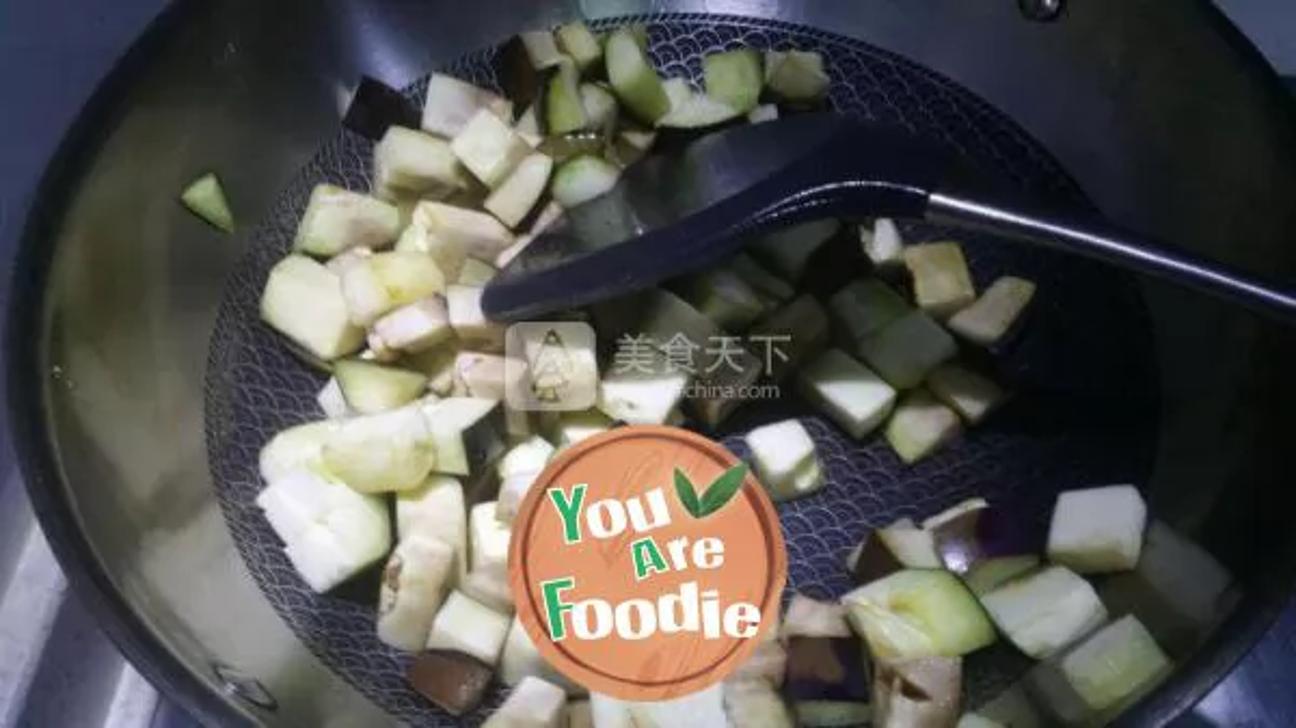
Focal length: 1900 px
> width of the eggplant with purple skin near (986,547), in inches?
about 1 in
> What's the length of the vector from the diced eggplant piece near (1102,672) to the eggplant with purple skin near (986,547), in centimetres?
about 4 cm
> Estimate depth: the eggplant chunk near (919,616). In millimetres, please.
about 394 mm
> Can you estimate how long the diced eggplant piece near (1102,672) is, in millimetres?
about 26 mm
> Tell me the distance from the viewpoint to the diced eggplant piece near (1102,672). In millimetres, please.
about 378 mm
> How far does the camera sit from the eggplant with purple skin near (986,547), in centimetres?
about 41 cm
